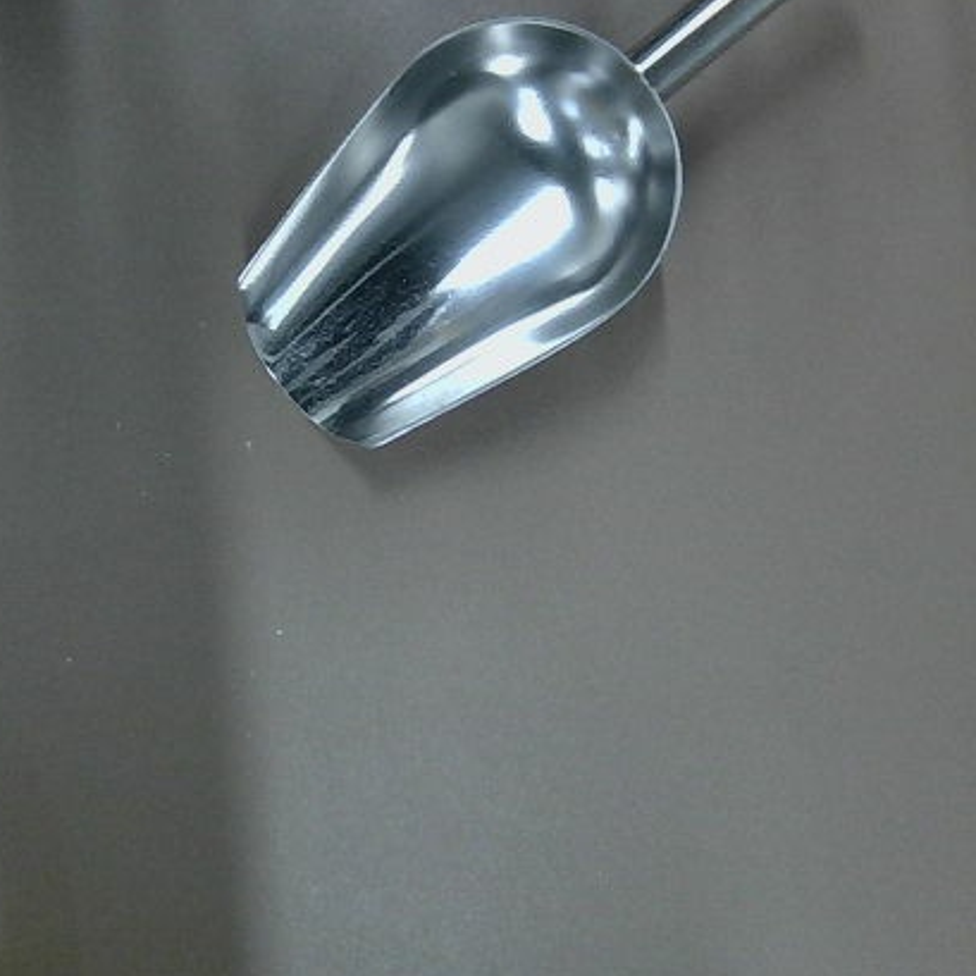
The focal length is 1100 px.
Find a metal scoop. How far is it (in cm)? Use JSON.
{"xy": [495, 211], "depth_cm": 33.9}
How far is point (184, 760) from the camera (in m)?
0.365
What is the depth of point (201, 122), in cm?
36.5
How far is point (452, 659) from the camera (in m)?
0.365
